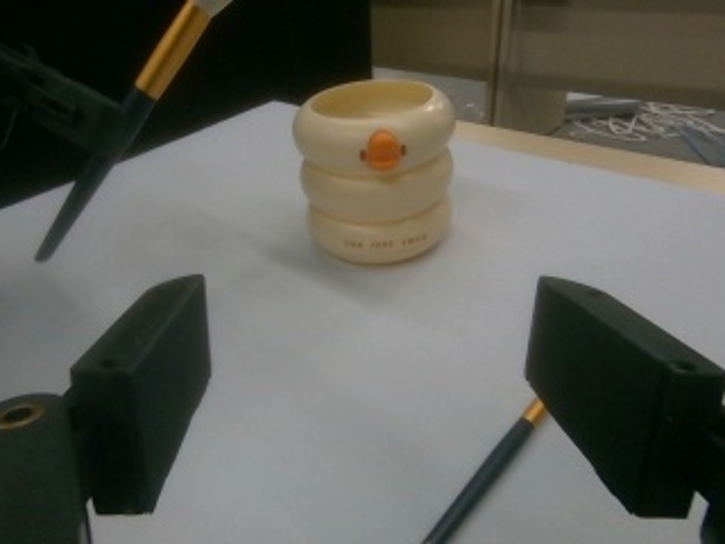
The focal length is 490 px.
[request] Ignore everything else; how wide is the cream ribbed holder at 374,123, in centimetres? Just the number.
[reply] 9.5
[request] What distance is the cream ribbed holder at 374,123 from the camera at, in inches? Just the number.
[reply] 10.9
